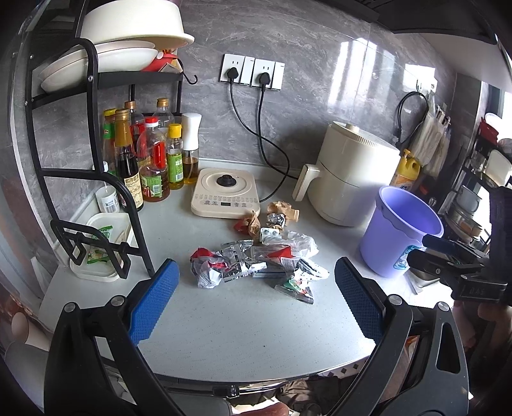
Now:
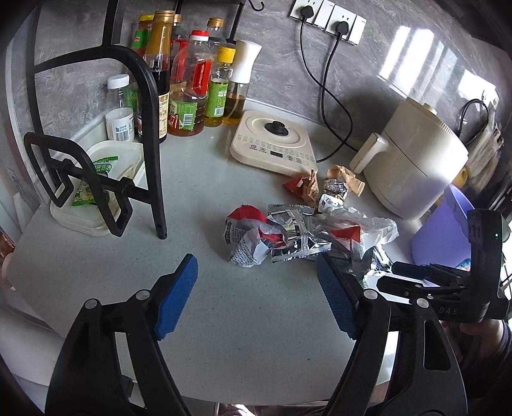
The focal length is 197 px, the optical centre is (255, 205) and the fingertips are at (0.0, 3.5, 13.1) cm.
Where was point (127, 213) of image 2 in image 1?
[128, 263]
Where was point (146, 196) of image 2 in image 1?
[138, 252]
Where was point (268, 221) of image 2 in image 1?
[214, 255]
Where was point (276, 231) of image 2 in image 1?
[220, 261]
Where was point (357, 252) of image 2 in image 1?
[289, 266]
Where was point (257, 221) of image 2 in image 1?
[207, 257]
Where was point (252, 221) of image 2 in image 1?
[204, 257]
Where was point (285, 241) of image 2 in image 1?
[229, 266]
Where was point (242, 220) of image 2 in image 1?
[199, 258]
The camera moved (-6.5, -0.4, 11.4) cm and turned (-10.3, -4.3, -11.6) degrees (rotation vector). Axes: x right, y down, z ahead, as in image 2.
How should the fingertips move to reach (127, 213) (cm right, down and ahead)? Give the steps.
Same point in image 1: (128, 263)
Lens distortion: too large to triangulate
Estimated depth ≈ 17.6 cm
Right of the camera ≈ -13.4 cm
Down from the camera ≈ 0.9 cm
Offset = (right, down, depth) - fingertips = (-13.4, 0.9, 17.6) - (0.0, 3.5, 13.1) = (-13.4, -2.6, 4.5) cm
Between the fingers? no
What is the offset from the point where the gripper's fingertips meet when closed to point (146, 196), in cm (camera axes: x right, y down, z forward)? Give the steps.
Same point in image 1: (138, 252)
Lens distortion: too large to triangulate
Estimated depth ≈ 16.6 cm
Right of the camera ≈ -10.3 cm
Down from the camera ≈ -0.8 cm
Offset = (right, down, depth) - fingertips = (-10.3, -0.8, 16.6) - (0.0, 3.5, 13.1) = (-10.3, -4.3, 3.5) cm
Between the fingers? no
